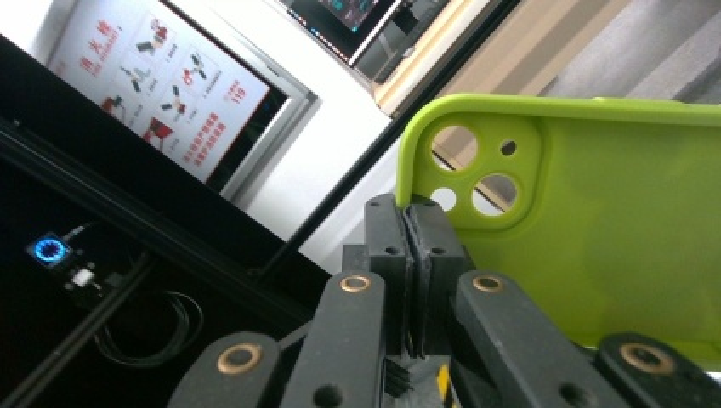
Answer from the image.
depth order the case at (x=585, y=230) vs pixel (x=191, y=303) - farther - Pixel (x=191, y=303).
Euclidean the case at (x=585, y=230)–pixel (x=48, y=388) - 1234 mm.
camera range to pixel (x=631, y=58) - 1518 mm.
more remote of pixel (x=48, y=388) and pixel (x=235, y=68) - Pixel (x=235, y=68).
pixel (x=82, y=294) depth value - 970 mm.
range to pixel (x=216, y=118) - 1280 mm.
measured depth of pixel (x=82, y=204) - 1059 mm.
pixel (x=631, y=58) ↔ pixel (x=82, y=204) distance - 2074 mm.
